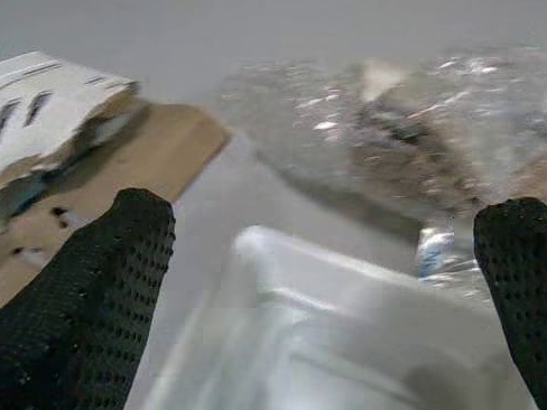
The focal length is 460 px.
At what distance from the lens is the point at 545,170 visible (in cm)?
17.1

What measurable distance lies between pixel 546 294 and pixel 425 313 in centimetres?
6.5

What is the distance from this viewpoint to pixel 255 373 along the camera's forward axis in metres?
0.153

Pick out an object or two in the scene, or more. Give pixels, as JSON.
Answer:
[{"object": "clear plastic tray", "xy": [316, 361]}, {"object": "crumpled clear wrapper", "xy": [438, 132]}]

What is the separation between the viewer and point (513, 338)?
0.284 ft

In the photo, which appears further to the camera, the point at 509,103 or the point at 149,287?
the point at 509,103

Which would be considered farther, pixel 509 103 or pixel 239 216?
pixel 239 216

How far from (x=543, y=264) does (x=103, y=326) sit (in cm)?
7.2

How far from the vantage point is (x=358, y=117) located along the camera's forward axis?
15.9 cm

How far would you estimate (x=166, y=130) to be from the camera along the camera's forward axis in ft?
0.808

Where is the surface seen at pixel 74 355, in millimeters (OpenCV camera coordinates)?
(-27, 20, 64)

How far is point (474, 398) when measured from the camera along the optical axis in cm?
13.7

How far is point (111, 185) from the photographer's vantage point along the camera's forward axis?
222 mm

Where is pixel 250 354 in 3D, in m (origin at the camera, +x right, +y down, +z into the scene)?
(-0.007, 0.049, 0.154)

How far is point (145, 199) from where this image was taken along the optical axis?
9.4 cm

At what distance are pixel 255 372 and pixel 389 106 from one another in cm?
9.8

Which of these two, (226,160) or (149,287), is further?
(226,160)
